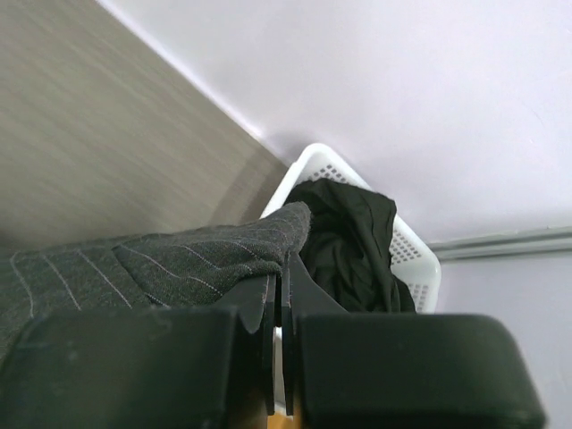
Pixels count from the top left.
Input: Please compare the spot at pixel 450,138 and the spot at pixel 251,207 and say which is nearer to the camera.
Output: The spot at pixel 450,138.
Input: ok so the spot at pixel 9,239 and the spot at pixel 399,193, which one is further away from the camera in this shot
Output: The spot at pixel 399,193.
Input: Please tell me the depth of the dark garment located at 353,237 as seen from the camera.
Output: Around 50.0 centimetres.
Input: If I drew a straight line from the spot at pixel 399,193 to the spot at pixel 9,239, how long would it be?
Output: Around 52.0 centimetres.
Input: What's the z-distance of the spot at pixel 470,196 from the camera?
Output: Around 50.6 centimetres.
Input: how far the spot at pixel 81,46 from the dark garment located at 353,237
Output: Around 44.0 centimetres.
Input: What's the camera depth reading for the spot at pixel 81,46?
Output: Around 44.6 centimetres.
